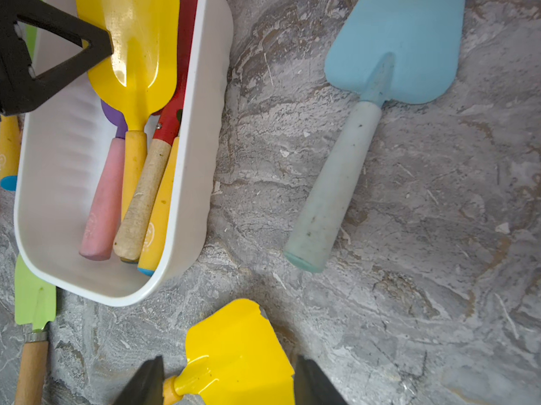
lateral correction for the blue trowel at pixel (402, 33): right
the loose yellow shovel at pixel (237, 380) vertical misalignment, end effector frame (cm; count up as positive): -11.2
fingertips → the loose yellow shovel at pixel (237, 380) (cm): 13.6
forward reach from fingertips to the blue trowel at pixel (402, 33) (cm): 14.5
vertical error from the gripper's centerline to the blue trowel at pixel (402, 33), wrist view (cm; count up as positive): 10.1
